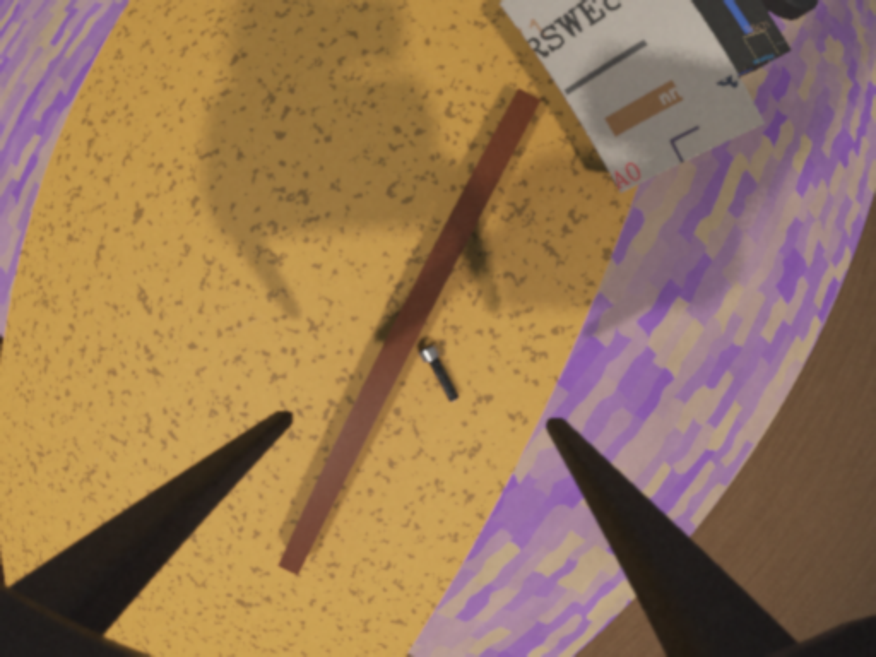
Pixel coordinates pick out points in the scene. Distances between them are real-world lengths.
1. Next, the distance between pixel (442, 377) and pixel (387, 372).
around 29 mm
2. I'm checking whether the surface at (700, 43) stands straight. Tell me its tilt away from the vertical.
around 44°
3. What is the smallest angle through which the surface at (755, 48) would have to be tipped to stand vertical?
around 90°
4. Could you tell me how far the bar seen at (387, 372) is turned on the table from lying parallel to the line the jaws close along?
around 64°
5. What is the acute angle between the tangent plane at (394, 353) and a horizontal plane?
around 0°
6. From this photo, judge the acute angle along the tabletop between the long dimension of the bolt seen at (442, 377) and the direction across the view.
around 62°
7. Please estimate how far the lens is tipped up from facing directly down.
around 6°
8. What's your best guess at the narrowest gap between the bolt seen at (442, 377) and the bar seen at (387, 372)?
around 4 mm
